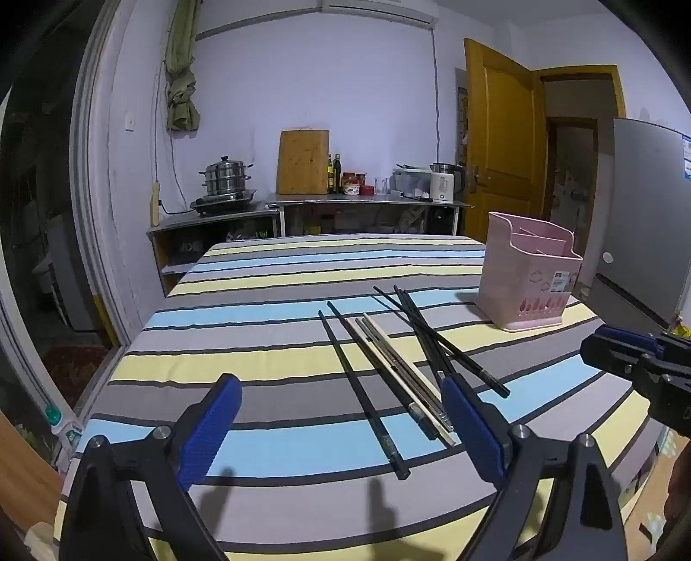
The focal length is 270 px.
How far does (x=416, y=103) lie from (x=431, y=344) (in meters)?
1.906

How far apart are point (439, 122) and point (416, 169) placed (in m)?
0.548

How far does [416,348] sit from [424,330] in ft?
0.111

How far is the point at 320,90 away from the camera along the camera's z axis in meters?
1.332

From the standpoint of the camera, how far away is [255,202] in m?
1.392

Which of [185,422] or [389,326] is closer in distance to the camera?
[185,422]

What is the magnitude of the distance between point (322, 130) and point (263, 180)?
0.509 meters

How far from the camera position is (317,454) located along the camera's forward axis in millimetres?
171

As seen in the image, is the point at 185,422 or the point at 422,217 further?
the point at 422,217

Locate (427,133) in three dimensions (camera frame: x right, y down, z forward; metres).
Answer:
(0.616, -1.200, 1.566)

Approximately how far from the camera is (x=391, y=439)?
18.2 centimetres

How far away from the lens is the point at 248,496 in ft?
0.443

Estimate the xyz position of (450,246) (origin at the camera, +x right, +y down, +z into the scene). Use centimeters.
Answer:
(28.6, -14.4, 65.0)

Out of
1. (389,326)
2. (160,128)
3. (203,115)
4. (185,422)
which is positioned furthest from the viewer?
(203,115)

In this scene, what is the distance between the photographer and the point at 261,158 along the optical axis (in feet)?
4.888

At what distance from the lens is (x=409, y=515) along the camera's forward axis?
4.92 inches

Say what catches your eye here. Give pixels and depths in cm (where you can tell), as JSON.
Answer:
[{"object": "striped tablecloth", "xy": [259, 358], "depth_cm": 26.4}, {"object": "grey fridge", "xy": [648, 206]}]

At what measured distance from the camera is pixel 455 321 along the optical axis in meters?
0.326
